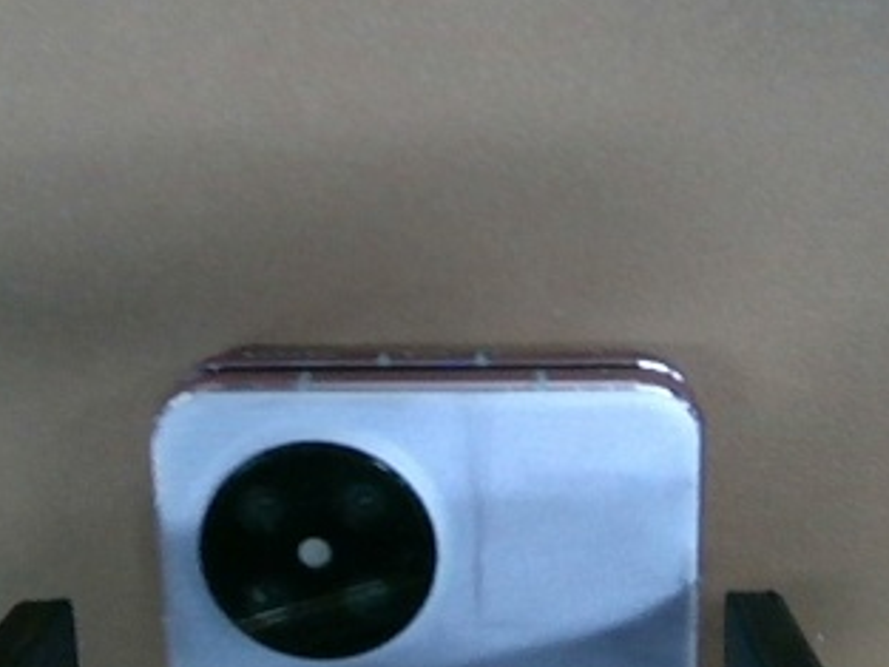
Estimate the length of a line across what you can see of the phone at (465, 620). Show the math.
True size ≈ 6.8 cm
Edges: (166, 620), (694, 620)
Apparent size = 694 - 166 = 528 px
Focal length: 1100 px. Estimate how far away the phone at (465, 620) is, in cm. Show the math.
Depth = focal length · true size / apparent size = 1100 · 6.8 / 528 = 14.2 cm
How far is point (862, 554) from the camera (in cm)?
15.7
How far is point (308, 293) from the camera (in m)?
0.152
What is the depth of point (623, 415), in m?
0.137
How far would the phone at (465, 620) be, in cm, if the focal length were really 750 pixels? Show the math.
Depth = focal length · true size / apparent size = 750 · 6.8 / 528 = 9.7 cm
